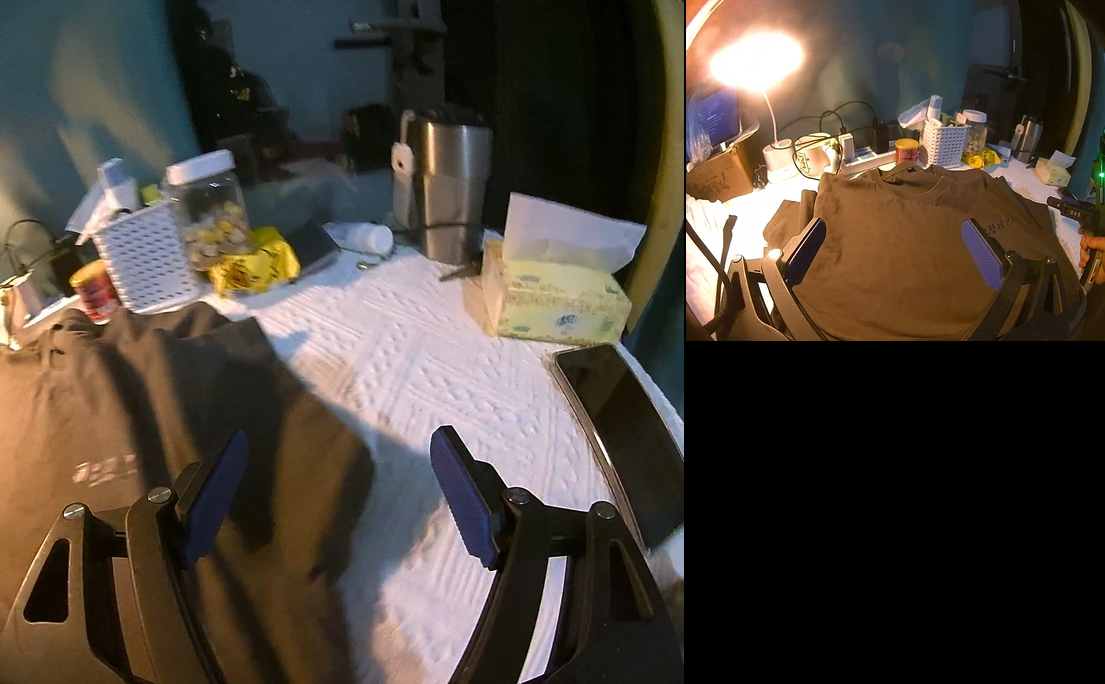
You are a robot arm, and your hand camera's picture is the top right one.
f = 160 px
**the depth at the surface at (782, 97) in cm?**
Approximately 29.1 cm.

**depth of the surface at (895, 198) relative to the brown T-shirt at (896, 236), how much more
Use cm.**
Approximately 6.8 cm.

**Could you estimate how far the surface at (972, 139) is from the camera in cm?**
Approximately 36.8 cm.

